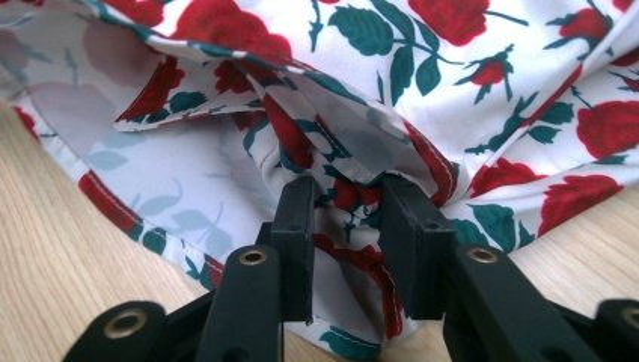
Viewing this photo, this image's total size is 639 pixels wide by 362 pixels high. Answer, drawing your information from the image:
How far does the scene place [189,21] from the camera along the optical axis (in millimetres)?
97

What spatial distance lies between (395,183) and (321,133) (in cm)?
2.6

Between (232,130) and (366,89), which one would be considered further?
(232,130)

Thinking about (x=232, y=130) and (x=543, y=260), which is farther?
(x=232, y=130)

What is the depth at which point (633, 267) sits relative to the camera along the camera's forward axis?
113mm

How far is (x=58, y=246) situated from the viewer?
0.392ft

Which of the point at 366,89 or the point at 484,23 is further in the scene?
the point at 484,23

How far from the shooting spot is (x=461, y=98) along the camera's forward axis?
0.116 m

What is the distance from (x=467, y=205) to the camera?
101 millimetres

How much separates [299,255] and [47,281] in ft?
0.324

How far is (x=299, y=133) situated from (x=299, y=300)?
46mm

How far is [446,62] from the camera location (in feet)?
0.404

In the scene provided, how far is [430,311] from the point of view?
0.077m

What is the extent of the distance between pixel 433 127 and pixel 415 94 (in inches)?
0.71

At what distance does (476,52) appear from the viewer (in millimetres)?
126

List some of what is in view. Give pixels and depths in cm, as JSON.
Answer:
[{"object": "cloth", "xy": [342, 199], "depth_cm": 10.0}]

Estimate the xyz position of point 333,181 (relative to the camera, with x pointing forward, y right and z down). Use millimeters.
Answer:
(100, 5, 0)

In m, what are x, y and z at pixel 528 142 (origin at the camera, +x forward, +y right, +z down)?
(0.116, 0.075, -0.014)
